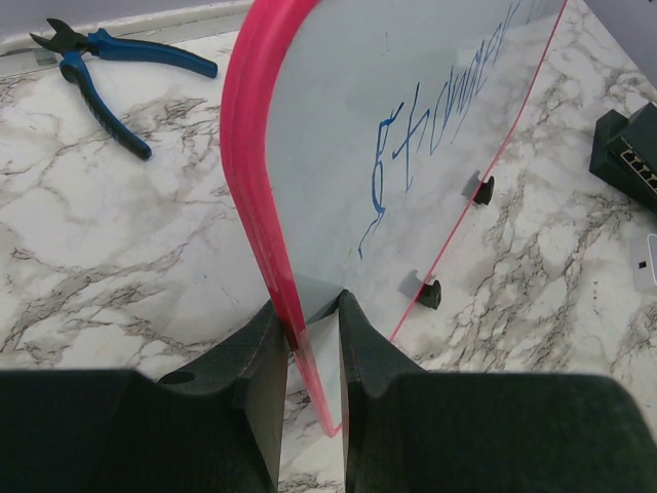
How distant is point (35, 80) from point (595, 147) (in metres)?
0.631

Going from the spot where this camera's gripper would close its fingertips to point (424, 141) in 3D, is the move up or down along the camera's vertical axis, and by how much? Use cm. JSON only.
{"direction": "up", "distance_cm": 6.0}

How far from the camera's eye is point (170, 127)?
1.183ft

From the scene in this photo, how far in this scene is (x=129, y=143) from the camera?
332mm

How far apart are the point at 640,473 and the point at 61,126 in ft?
1.344

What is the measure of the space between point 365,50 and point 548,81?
593 millimetres

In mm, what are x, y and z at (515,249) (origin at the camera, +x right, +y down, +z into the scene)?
(199, -3, 434)

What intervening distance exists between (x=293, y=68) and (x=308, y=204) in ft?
0.106

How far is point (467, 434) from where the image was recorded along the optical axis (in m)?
0.032

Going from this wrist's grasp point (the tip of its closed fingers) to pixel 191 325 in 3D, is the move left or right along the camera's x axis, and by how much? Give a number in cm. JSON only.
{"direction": "left", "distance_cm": 10.2}

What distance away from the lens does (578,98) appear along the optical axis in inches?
22.21

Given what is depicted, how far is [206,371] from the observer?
0.078m

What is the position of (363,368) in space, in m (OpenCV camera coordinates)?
(0.006, 0.024, 0.081)

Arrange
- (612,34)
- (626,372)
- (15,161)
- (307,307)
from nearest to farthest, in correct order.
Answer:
1. (307,307)
2. (15,161)
3. (626,372)
4. (612,34)

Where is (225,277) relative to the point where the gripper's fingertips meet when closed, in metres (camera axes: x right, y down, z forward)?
(-0.081, 0.003, 0.180)

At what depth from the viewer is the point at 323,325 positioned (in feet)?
0.477

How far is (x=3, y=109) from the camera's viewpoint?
0.323 meters

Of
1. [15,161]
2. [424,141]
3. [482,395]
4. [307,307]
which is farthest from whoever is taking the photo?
[15,161]

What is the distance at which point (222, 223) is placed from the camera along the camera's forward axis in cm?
34.4

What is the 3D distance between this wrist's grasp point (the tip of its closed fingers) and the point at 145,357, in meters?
0.202

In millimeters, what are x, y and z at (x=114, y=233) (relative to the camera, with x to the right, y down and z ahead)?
(-171, -14, 315)

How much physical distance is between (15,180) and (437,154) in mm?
319

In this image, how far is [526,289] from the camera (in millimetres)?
419

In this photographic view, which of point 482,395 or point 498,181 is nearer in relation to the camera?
point 482,395

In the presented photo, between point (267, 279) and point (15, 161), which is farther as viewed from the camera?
point (15, 161)

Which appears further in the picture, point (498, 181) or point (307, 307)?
point (498, 181)
